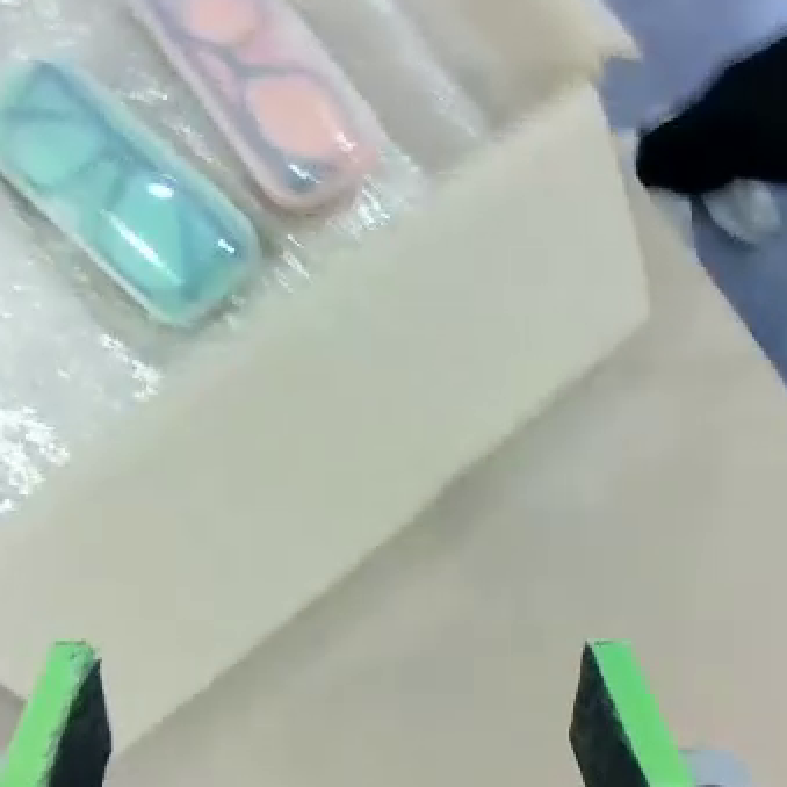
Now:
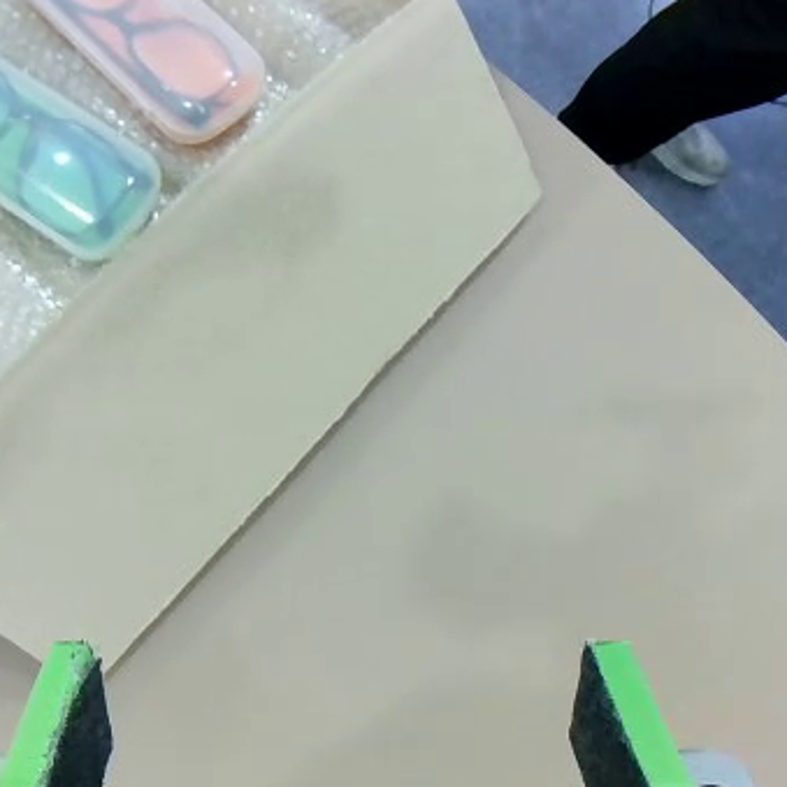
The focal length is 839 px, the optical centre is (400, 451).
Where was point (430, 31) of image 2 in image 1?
[571, 137]
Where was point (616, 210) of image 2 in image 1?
[715, 334]
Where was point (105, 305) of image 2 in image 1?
[191, 423]
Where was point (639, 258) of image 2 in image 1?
[729, 389]
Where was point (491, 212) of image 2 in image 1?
[594, 337]
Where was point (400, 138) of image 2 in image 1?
[519, 260]
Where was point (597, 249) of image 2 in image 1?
[690, 375]
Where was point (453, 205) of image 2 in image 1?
[559, 330]
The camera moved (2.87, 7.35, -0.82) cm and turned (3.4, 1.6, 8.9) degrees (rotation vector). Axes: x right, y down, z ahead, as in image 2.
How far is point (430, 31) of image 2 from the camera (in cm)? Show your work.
Match in image 1: (571, 137)
Lens distortion: too large to triangulate
Estimated depth ~ 34.6 cm
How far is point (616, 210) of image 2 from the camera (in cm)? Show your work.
Match in image 1: (715, 334)
Lens distortion: too large to triangulate
Estimated depth ~ 45.2 cm
